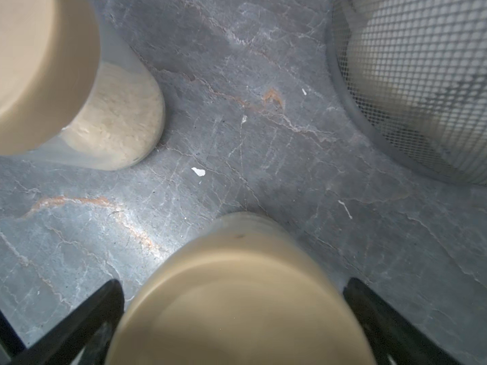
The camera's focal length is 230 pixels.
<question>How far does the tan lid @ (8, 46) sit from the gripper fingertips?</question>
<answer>about 12.2 cm</answer>
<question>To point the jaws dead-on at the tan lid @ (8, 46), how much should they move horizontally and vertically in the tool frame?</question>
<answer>left 8.2 cm, up 8.6 cm</answer>
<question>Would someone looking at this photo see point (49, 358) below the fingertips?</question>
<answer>yes</answer>
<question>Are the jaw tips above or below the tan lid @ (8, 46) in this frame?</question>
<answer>below</answer>
